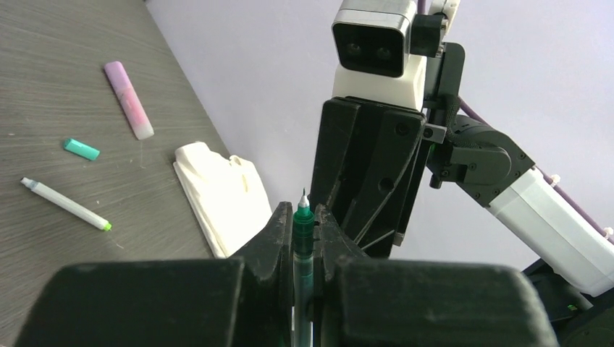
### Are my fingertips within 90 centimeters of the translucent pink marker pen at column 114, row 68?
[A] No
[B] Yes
B

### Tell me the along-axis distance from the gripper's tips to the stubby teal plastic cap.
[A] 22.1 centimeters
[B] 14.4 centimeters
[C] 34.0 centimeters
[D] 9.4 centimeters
B

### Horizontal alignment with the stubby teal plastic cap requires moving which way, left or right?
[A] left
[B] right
A

